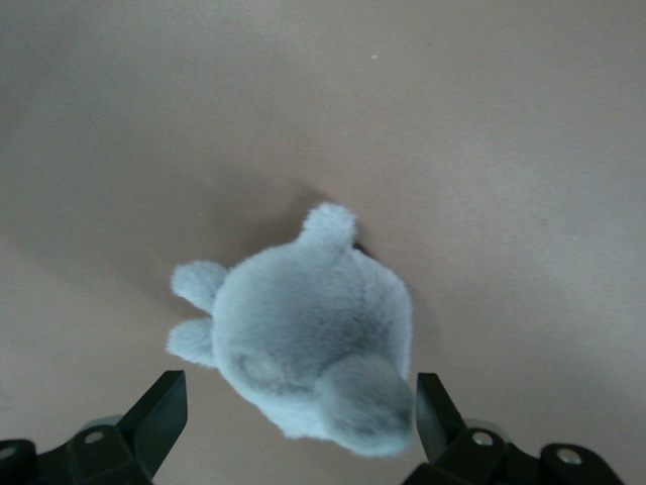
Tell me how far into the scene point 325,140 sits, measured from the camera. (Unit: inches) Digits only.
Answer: 7.3
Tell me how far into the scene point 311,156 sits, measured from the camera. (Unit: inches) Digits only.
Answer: 7.4
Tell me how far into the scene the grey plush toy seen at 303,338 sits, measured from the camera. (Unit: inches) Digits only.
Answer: 6.0
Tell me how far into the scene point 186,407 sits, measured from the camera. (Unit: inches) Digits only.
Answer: 6.0
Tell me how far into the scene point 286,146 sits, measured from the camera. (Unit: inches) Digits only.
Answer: 7.4
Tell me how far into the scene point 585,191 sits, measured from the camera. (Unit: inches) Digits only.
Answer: 7.2
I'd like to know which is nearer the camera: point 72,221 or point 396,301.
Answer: point 396,301
